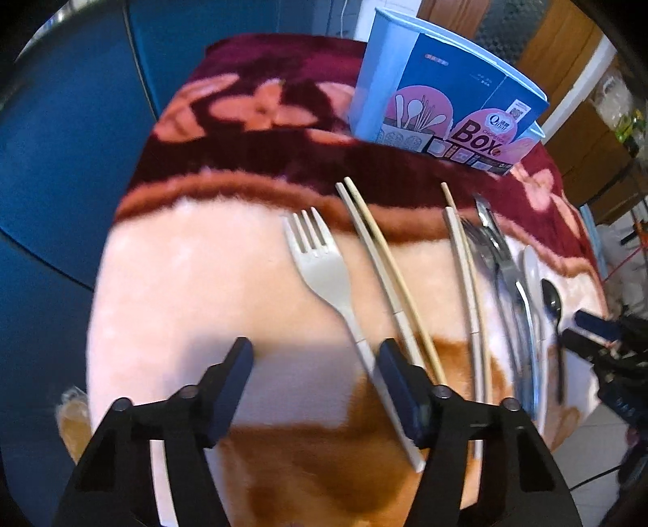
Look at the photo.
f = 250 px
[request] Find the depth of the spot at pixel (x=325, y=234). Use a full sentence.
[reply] The spot at pixel (x=325, y=234) lies at roughly 0.14 meters from the camera.
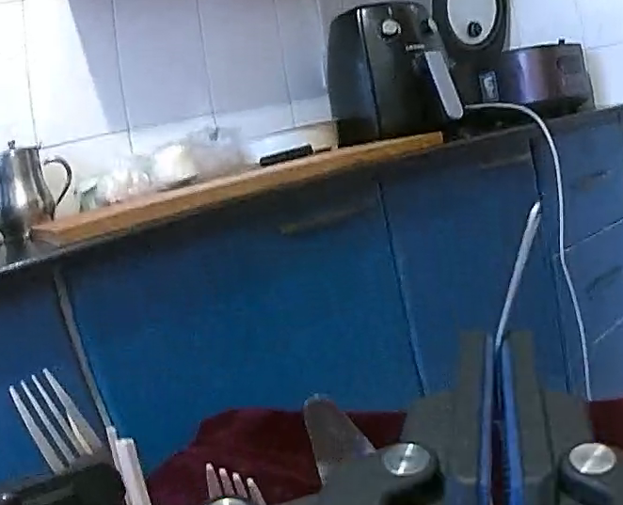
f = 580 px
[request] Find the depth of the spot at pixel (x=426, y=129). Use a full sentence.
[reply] The spot at pixel (x=426, y=129) lies at roughly 1.11 meters from the camera.
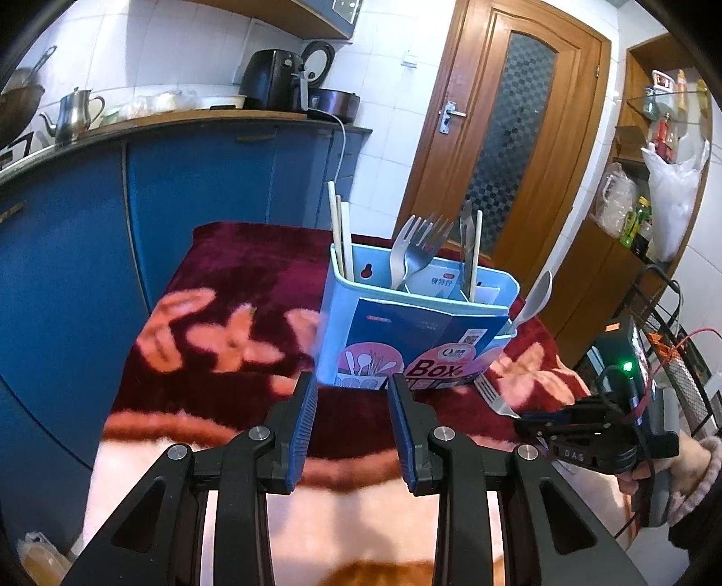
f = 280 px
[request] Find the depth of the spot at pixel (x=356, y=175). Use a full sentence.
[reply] The spot at pixel (x=356, y=175) lies at roughly 1.42 meters from the camera.
